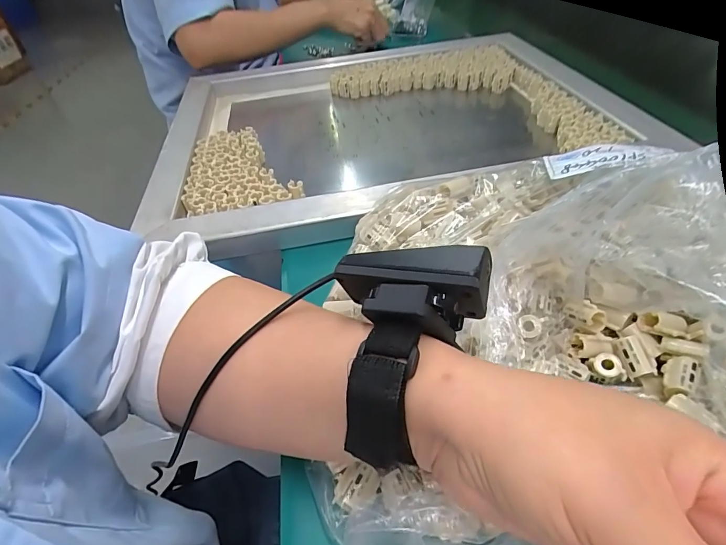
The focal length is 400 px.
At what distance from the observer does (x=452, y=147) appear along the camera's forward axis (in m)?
0.45

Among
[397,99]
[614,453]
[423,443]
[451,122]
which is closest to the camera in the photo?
[614,453]

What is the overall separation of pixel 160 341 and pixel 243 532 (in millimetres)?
265

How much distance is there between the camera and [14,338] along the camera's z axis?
18.2cm

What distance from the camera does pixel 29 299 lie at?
189mm

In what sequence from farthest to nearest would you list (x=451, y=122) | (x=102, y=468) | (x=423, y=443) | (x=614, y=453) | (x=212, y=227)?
(x=451, y=122) > (x=212, y=227) > (x=102, y=468) > (x=423, y=443) > (x=614, y=453)

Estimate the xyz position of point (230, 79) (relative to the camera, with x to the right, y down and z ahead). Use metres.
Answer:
(-0.201, -0.292, 0.605)

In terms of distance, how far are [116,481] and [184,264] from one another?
13.1cm

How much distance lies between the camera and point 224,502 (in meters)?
0.40

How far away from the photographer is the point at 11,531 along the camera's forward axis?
0.431ft

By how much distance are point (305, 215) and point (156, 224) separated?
0.13m

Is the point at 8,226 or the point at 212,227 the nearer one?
the point at 8,226

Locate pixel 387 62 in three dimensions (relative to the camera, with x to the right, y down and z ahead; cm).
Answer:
(3.6, -30.3, 57.4)

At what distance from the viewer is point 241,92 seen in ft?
1.96

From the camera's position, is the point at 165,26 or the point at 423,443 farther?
the point at 165,26

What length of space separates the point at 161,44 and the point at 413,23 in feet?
1.49

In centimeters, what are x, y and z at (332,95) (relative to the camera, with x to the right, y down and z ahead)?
(-4.4, -25.7, 57.8)

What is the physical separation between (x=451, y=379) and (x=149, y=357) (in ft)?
0.56

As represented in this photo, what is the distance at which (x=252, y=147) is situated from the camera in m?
0.44

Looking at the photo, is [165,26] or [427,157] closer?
[427,157]

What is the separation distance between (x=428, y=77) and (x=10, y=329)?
0.54 metres

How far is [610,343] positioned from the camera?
0.751ft

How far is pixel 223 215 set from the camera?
0.35 m
